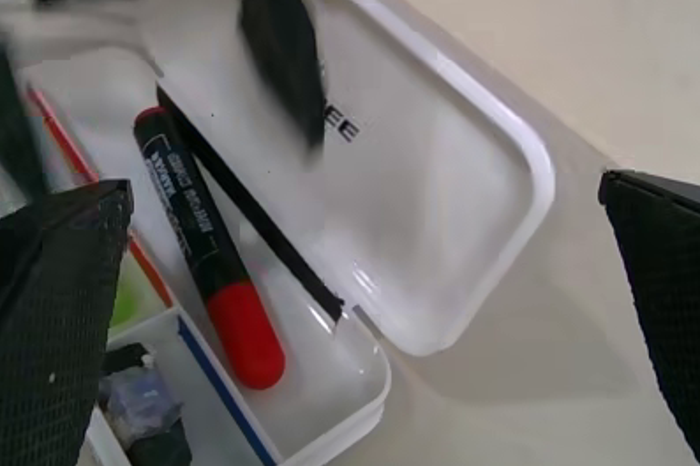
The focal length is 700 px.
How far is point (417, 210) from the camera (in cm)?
23.6
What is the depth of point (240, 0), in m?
0.197
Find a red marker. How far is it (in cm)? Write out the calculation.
Pixel: (205, 244)
Endpoints: (185, 259), (230, 238)
Apparent size = sqrt((230 - 185)^2 + (259 - 238)^2) = 50 px
Actual size ≈ 1.7 cm
Distance = focal length * actual size / apparent size = 700 * 1.7 / 50 = 23.8 cm
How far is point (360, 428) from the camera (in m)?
0.220
